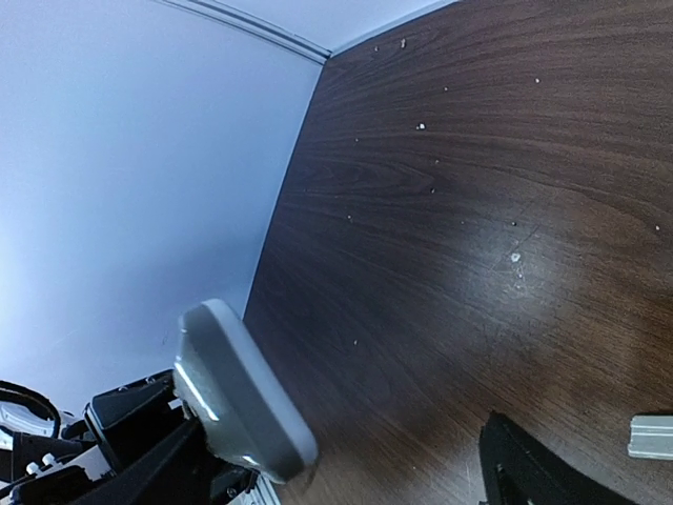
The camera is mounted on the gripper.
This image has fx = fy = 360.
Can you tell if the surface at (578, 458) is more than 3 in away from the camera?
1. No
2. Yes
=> 2.
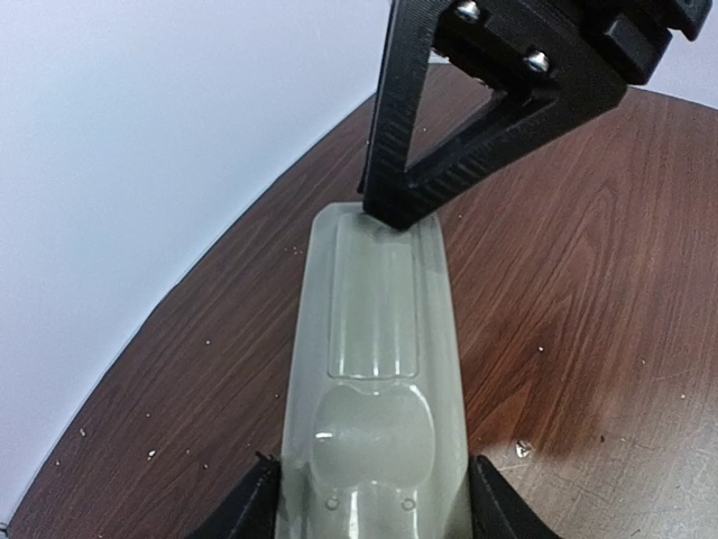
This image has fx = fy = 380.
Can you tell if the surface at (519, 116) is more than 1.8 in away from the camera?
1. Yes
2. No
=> 1.
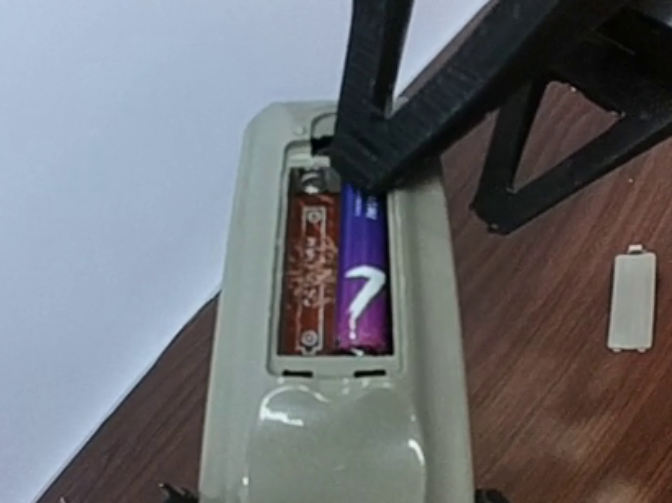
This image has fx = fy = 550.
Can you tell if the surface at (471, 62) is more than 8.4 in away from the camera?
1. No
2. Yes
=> 1.
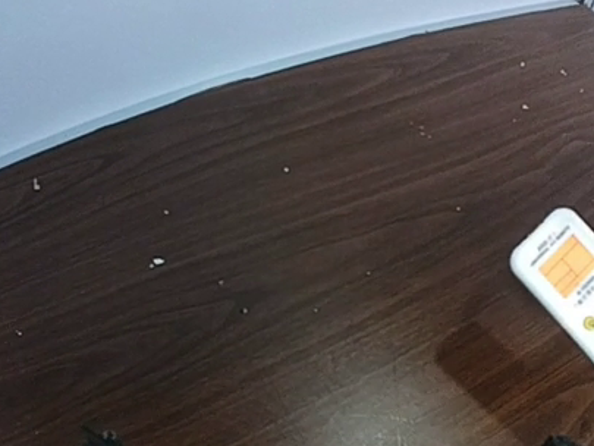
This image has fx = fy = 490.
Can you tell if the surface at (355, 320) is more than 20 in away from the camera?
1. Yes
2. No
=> 2.
